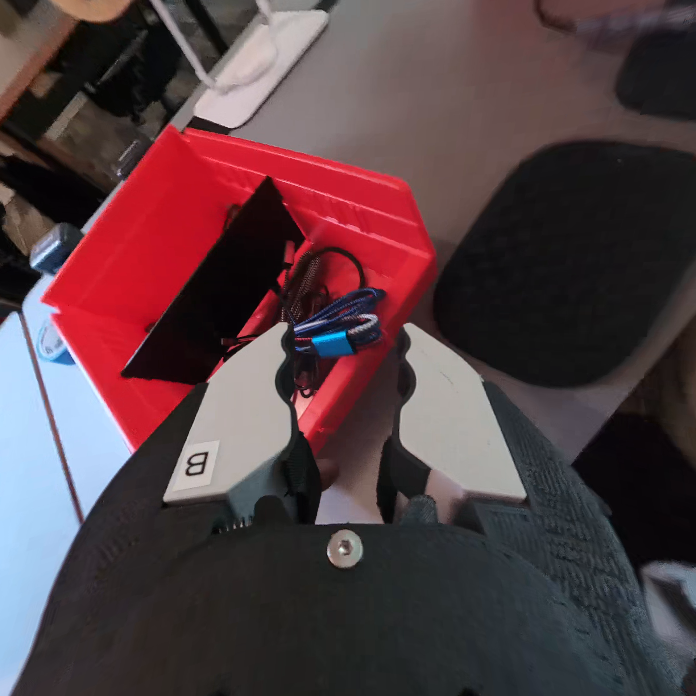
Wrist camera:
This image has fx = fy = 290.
larger camera distance the red plastic bin at [158, 241] or the black divider panel at [222, 286] ... the red plastic bin
farther from viewpoint the spot at pixel [65, 434] vs the spot at pixel [33, 301] ... the spot at pixel [33, 301]
the spot at pixel [323, 404] or the spot at pixel [274, 684] farther away ... the spot at pixel [323, 404]
the spot at pixel [191, 180] depth value ... 31.5 centimetres
distance the red plastic bin at [158, 241] to the black divider panel at [222, 286] ... 13.5 centimetres
Distance (the spot at pixel [274, 684], the spot at pixel [616, 269]) ... 24.4 centimetres
distance from camera to the spot at pixel [349, 342] ... 16.4 centimetres
